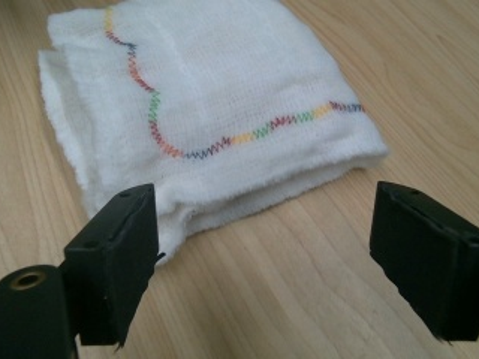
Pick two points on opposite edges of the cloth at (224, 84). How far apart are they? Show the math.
Physical span ≈ 13.9 cm
Endpoints: (67, 157), (318, 41)
Apparent span = √((318 − 67)² + (157 − 41)²) = 277 px
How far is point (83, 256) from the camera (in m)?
0.06
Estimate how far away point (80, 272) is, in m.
0.06
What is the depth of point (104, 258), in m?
0.06
